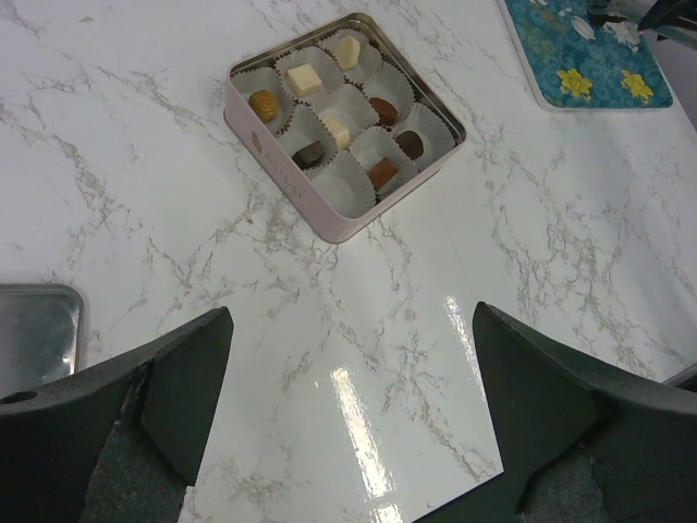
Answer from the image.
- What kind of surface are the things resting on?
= A white marble-patterned tabletop
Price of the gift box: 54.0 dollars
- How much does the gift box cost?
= 54.0 dollars
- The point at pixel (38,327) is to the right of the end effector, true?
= No
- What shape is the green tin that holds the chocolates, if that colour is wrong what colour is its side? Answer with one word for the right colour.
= Pink
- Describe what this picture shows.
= An open tin of assorted chocolates in paper cups sits on a pale veined table, with a silver metal object at the left, a blue floral item at the top right and dark gripper fingers in front.
